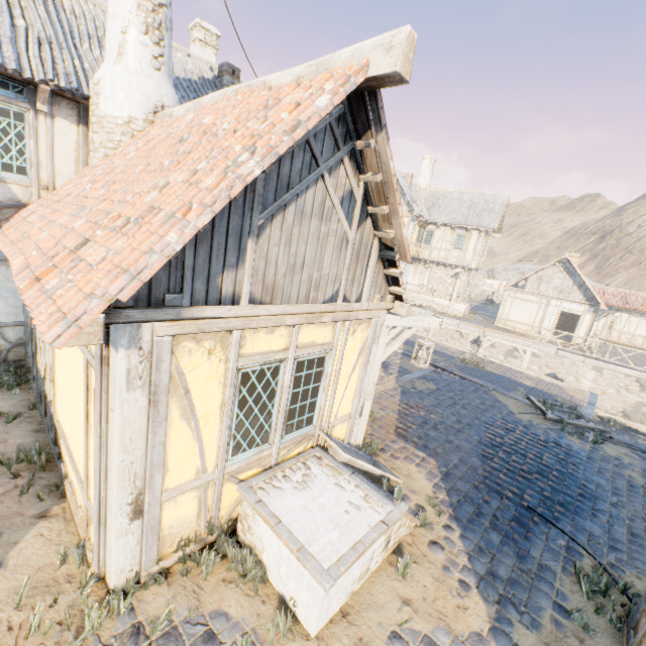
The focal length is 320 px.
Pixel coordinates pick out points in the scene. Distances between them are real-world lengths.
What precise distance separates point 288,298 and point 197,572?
338cm

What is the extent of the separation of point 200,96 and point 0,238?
6.65 m

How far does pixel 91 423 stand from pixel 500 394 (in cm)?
1157

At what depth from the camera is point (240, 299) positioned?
3459mm

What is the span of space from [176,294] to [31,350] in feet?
19.0

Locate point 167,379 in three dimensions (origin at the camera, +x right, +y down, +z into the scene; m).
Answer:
(-1.48, 0.53, 3.06)

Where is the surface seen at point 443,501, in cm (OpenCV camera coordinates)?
(210, 310, 561)

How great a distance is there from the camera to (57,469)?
4.80 meters

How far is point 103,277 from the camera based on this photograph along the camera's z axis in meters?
2.41

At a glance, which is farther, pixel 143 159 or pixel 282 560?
pixel 143 159

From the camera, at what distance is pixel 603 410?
19.6 m

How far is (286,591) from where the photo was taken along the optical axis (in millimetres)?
3615

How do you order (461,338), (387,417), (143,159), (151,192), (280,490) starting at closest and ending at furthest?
(151,192) < (280,490) < (143,159) < (387,417) < (461,338)

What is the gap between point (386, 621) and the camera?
362 centimetres

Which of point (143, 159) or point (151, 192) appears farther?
point (143, 159)

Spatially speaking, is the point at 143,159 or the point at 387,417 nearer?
the point at 143,159

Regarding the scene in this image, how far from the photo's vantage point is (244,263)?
3365mm

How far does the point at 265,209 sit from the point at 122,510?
3.32 metres

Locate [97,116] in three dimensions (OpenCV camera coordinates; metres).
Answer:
(-4.45, -4.07, 6.37)

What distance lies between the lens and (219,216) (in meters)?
3.02

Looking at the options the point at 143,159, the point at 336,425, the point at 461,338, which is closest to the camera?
the point at 143,159

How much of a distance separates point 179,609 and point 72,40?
10571mm

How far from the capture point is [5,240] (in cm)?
492
